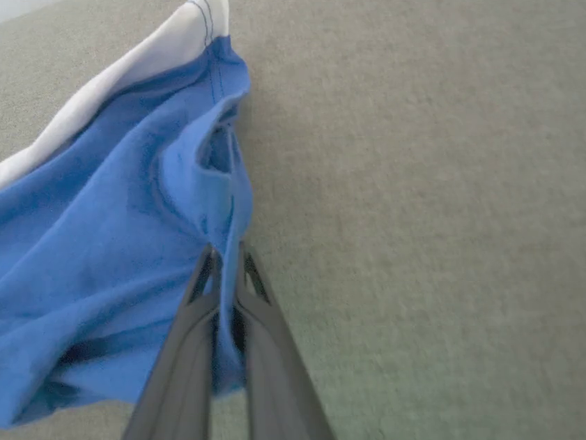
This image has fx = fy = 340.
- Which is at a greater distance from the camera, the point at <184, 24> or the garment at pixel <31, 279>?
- The point at <184, 24>
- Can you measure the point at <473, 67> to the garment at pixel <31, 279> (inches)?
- 8.2 in
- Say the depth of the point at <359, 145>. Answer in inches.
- 6.2 in
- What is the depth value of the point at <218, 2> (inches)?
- 5.6 in
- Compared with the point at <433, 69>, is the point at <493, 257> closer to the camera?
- Yes
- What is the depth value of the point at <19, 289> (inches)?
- 4.5 in
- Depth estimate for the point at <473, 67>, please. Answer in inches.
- 6.7 in
